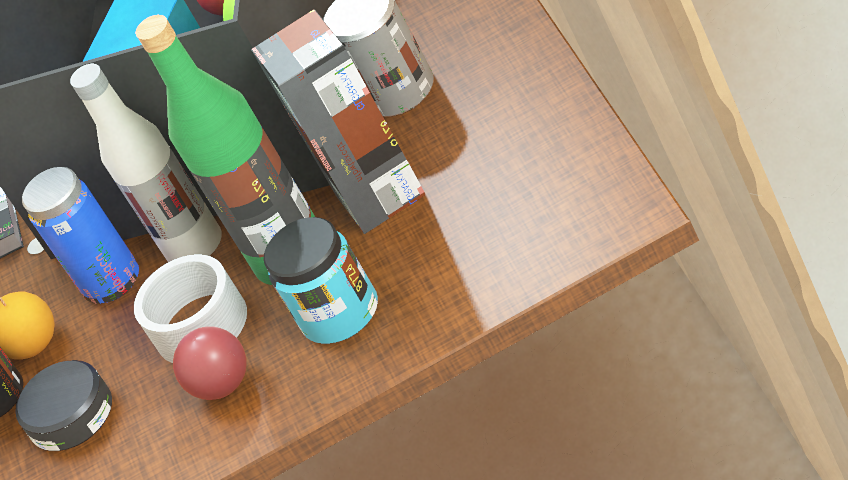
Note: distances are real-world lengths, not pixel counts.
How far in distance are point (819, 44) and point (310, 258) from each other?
1.490 metres

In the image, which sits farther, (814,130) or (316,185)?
(814,130)

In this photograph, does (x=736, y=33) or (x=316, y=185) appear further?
(x=736, y=33)

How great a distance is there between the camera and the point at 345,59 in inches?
98.44

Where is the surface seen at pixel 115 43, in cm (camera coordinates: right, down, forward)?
(-30.7, -19.5, 280.6)

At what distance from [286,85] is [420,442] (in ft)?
3.814

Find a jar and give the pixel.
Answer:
(80, 235)

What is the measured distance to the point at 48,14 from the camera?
2.897 meters

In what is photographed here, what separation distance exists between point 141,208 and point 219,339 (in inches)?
7.47

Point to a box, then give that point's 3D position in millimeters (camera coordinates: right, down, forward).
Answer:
[338,120], at (-77, -107, 2533)

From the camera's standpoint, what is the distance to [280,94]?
2528mm

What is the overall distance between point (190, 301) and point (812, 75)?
136.4 cm

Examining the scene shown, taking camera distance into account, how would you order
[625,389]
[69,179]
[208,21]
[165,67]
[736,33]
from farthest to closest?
[736,33], [625,389], [208,21], [69,179], [165,67]

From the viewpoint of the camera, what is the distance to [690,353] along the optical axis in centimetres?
350.5

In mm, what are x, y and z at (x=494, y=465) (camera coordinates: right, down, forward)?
(87, 280, 3503)

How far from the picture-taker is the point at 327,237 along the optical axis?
248.5cm

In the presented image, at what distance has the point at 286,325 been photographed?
2.574m

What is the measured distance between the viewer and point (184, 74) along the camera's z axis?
96.92 inches

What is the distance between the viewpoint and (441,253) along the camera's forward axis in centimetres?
256.0
